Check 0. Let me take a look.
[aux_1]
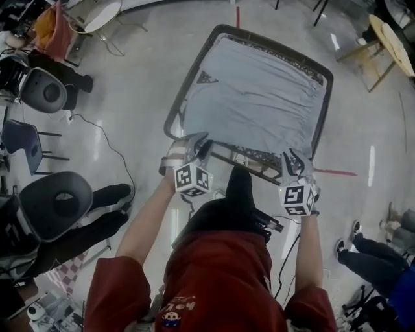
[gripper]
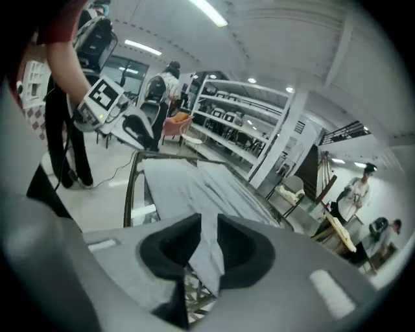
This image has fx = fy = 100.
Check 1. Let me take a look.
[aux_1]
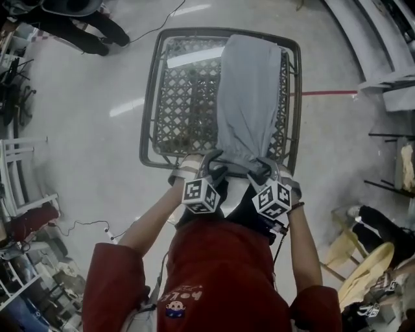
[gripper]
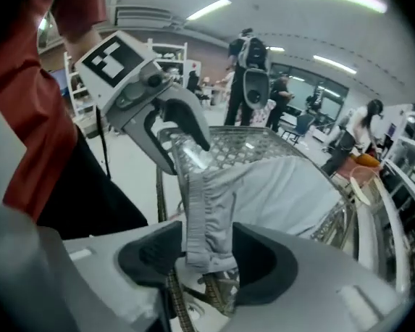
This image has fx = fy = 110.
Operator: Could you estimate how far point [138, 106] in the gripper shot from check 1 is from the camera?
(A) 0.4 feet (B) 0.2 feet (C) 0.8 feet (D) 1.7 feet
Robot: (A) 0.4 feet
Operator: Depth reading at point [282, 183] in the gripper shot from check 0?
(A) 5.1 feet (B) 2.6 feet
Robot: (A) 5.1 feet
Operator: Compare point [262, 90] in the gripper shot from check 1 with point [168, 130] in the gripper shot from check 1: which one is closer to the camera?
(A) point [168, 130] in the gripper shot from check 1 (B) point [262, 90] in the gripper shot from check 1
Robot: (A) point [168, 130] in the gripper shot from check 1
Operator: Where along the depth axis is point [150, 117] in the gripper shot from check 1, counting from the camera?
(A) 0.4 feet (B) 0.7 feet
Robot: (A) 0.4 feet
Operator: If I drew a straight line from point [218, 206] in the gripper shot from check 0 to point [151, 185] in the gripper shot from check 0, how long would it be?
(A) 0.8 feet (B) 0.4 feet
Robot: (A) 0.8 feet
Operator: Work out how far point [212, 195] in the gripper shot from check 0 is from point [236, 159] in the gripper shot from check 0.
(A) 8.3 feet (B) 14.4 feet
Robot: (A) 8.3 feet
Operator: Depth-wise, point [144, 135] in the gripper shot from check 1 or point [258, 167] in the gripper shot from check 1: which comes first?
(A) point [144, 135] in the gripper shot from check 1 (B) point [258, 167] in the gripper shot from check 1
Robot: (A) point [144, 135] in the gripper shot from check 1
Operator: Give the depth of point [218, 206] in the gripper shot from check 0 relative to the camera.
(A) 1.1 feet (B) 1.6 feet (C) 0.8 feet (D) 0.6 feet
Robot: (A) 1.1 feet
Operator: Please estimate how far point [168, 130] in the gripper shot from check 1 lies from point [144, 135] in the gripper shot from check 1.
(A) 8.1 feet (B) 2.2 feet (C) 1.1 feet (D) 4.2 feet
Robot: (C) 1.1 feet
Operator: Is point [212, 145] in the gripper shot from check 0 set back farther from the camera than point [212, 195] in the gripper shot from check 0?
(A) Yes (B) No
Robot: (A) Yes
